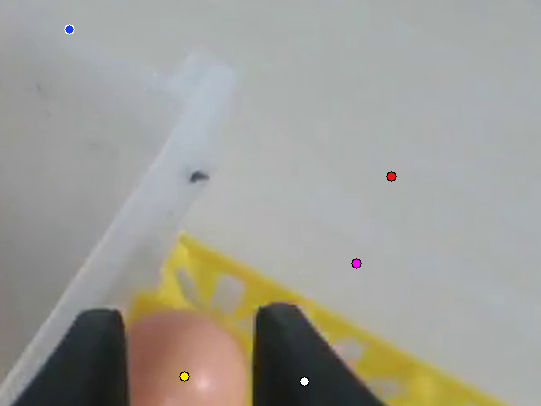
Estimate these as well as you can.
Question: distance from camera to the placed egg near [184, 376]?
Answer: 0.240 m

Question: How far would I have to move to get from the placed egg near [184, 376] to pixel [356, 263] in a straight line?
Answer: 0.123 m

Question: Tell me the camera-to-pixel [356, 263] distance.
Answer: 0.345 m

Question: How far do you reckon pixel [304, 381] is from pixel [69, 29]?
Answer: 0.300 m

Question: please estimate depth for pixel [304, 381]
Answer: 0.096 m

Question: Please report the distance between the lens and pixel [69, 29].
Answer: 0.364 m

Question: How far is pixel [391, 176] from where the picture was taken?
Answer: 0.367 m

